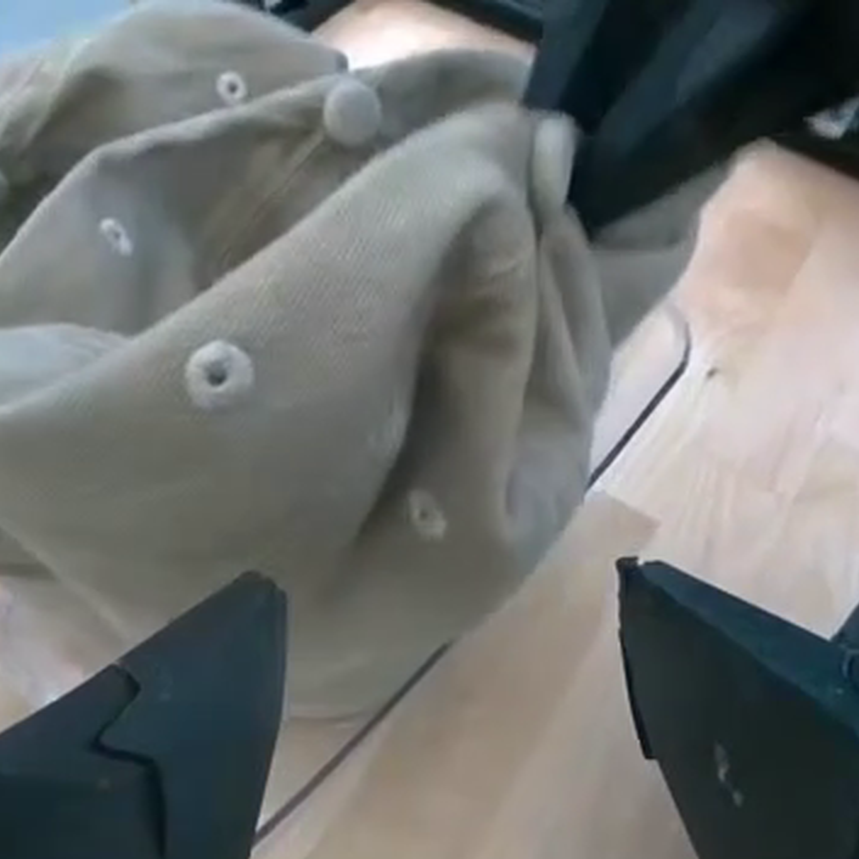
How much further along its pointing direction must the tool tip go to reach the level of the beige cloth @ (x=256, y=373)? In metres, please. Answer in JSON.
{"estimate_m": 0.027}
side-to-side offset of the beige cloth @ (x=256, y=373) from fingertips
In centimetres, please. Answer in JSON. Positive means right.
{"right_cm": -2.9}
